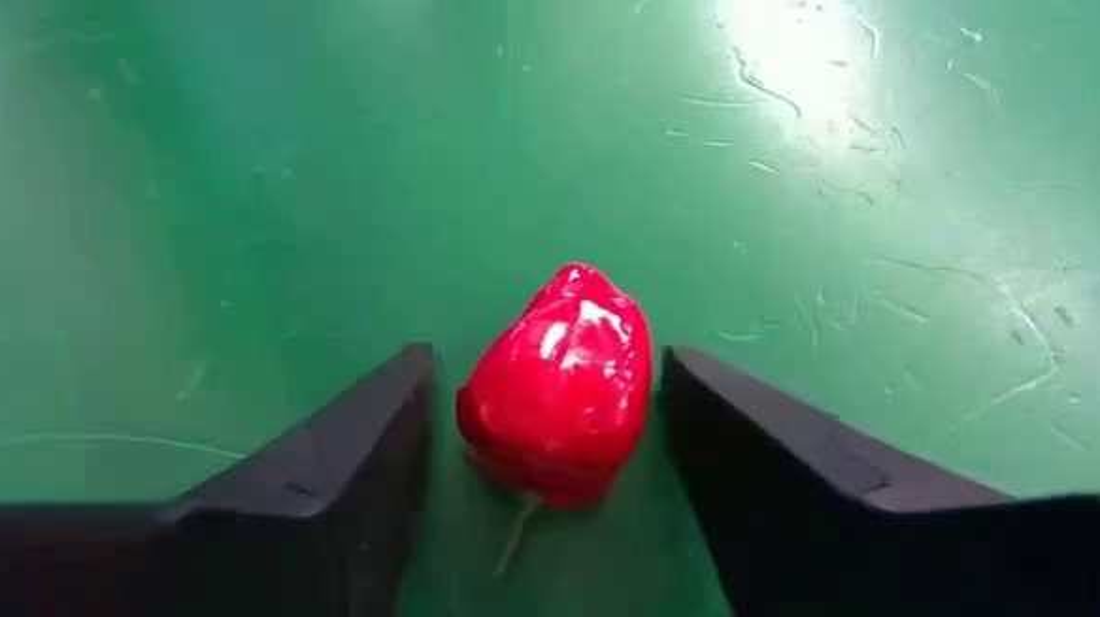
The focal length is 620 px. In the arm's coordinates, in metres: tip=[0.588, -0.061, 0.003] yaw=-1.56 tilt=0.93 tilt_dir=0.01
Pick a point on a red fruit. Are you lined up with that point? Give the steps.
Red fruit: at (561, 387)
Where the gripper would land if it went straight down: (568, 384)
Offset right in the picture ≈ -0.003 m
Offset up in the picture ≈ -0.011 m
Picture right, in the arm's axes = (cos(yaw), sin(yaw)) = (cos(-1.56), sin(-1.56)) = (0.011, -1.000)
Picture up, in the arm's axes = (-sin(yaw), cos(yaw)) = (1.000, 0.011)
Move = offset right × picture right + offset up × picture up = -0.003 × (0.011, -1.000) + (-0.011) × (1.000, 0.011) = (-0.011, 0.003) m
Goal = tip + move = (0.588, -0.061) + (-0.011, 0.003) = (0.577, -0.058) m
Distance to move = √((-0.011)² + 0.003²) = 0.011 m
Lined up (within 0.02 m)? 0.011 < 0.02, so yes
